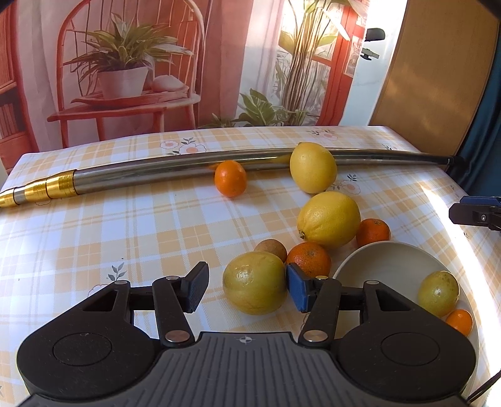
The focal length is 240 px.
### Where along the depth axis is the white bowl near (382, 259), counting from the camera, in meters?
0.199 meters or so.

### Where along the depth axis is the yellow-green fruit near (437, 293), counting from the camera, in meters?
0.150 meters or so.

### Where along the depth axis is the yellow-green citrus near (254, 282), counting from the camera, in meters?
0.140 meters or so.

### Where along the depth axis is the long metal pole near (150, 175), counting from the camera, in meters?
0.244 meters or so.

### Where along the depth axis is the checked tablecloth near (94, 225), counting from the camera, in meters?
0.200 meters or so.

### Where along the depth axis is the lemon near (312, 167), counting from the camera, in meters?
0.248 meters or so.

